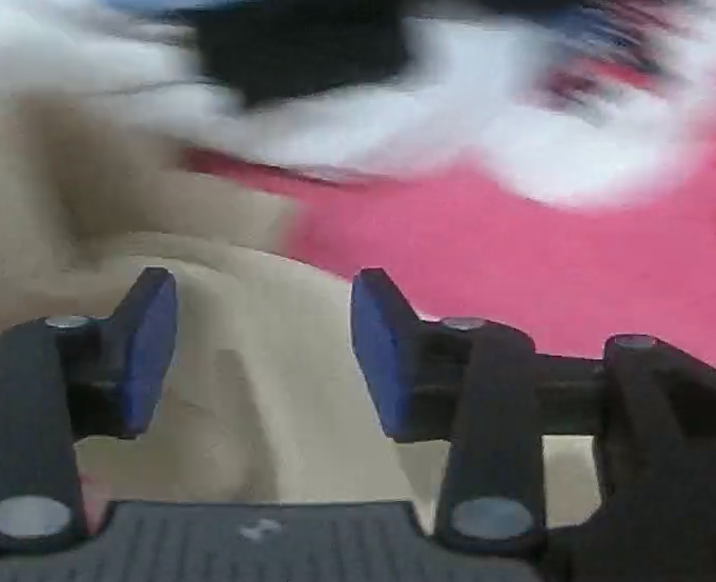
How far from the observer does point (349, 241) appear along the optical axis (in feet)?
0.937

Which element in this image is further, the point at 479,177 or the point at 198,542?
the point at 479,177

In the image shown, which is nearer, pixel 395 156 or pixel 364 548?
pixel 364 548

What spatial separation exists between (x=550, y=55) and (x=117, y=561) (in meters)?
0.285

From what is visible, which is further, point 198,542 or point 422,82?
point 422,82

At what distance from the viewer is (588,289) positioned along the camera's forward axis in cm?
24.7

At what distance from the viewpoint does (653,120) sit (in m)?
0.271

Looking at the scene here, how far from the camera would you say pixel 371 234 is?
28.5 cm

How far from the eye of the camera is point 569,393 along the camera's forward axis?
95mm

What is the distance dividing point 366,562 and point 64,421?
0.115 feet

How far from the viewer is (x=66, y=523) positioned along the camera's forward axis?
59 mm

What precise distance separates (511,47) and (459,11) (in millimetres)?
26

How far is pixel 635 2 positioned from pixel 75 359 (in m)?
0.283

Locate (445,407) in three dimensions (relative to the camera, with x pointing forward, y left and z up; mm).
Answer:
(100, -11, -15)

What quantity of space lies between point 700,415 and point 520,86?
0.232 meters

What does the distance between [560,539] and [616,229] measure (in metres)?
0.208

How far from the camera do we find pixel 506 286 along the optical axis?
0.258 meters

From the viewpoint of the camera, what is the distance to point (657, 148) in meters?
0.265

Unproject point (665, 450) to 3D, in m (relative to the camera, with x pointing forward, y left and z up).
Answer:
(0.071, -0.029, -0.016)

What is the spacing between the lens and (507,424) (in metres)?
0.081

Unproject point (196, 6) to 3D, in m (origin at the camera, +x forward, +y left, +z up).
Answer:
(0.285, 0.062, 0.109)
